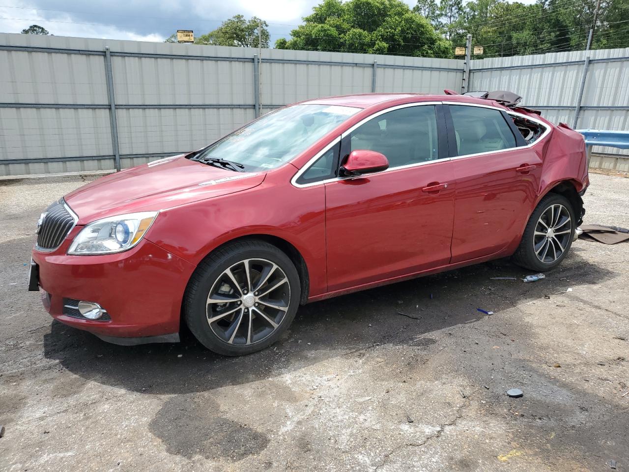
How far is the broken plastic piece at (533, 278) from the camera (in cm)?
482.4
